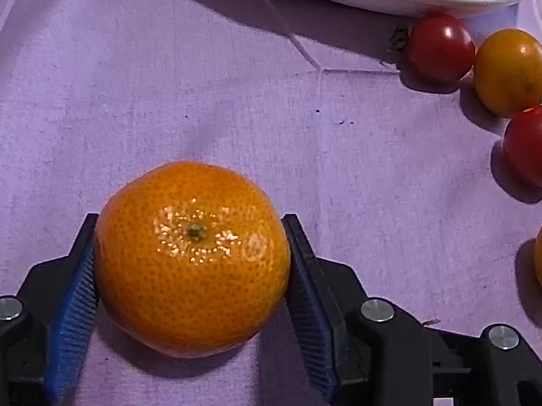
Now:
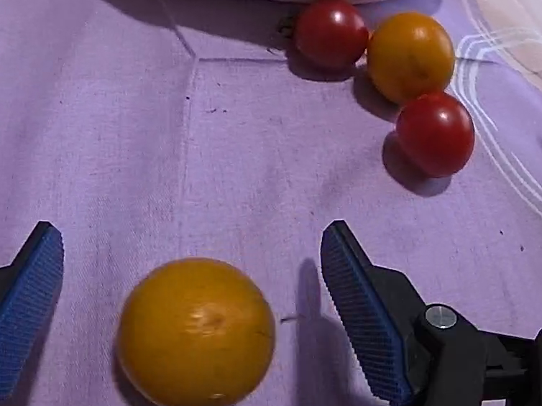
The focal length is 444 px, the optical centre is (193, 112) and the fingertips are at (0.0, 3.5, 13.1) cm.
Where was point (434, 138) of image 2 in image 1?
[539, 149]
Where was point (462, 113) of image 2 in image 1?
out of view
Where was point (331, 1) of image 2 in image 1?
[441, 17]
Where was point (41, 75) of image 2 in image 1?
[156, 83]
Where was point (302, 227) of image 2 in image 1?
[434, 236]
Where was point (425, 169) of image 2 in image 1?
[529, 178]
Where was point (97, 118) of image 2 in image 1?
[227, 124]
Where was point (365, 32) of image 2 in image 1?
[472, 47]
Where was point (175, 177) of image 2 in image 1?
[316, 191]
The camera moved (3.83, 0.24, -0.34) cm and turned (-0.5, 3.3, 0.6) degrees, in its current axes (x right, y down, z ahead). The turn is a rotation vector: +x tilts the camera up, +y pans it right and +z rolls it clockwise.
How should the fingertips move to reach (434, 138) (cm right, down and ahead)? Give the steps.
Same point in image 1: (539, 149)
Lens distortion: too large to triangulate
Estimated depth ≈ 13.5 cm
Right of the camera ≈ 8.2 cm
Down from the camera ≈ 0.9 cm
From the fingertips = (right, down, depth) − fingertips = (8.2, 0.9, 13.5) − (0.0, 3.5, 13.1) = (8.2, -2.6, 0.4) cm
Between the fingers? no
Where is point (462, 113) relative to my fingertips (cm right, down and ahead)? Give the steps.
Same point in image 1: out of view, so can't triangulate
Estimated depth ≈ 13.6 cm
Right of the camera ≈ 9.5 cm
Down from the camera ≈ 0.0 cm
From the fingertips = (right, down, depth) − fingertips = (9.5, 0.0, 13.6) − (0.0, 3.5, 13.1) = (9.5, -3.5, 0.5) cm
Between the fingers? no
